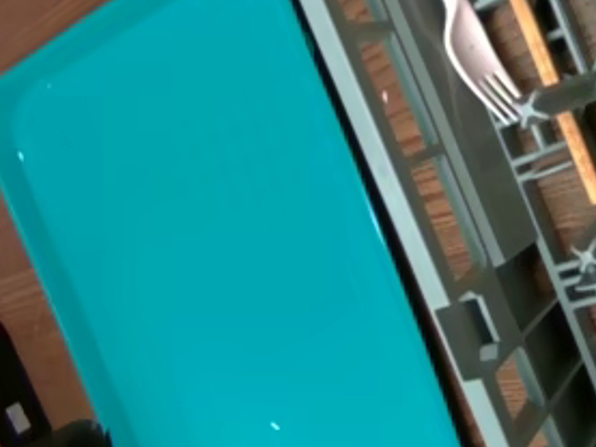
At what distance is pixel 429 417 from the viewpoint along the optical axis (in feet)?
1.29

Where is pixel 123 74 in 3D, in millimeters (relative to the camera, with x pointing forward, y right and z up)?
(467, -106, 94)

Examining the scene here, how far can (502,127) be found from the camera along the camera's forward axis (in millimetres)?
303

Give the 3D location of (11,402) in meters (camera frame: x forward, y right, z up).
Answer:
(0.623, -0.224, -0.145)

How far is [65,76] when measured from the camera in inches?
19.66

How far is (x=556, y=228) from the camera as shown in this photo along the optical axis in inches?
12.30

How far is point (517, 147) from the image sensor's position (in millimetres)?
305

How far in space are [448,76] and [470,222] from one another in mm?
63

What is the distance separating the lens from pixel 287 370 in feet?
1.48

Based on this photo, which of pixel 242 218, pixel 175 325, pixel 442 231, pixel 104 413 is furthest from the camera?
pixel 104 413

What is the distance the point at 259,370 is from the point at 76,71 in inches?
9.04

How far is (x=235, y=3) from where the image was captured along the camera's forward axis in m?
0.40

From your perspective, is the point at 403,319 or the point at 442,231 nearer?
the point at 442,231

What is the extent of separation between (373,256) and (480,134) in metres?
0.12

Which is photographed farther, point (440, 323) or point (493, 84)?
point (493, 84)

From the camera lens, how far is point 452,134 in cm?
27.5

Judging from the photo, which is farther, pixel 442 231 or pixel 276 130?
pixel 276 130

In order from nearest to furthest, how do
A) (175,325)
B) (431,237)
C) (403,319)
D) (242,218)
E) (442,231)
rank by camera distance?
(431,237) < (442,231) < (403,319) < (242,218) < (175,325)

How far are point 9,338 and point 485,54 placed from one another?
494 mm

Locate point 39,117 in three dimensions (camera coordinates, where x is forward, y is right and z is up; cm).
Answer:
(53.1, -17.5, 7.5)

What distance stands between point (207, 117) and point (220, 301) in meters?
0.12

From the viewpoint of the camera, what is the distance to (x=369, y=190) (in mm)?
379

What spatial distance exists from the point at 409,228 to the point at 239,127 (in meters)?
0.20
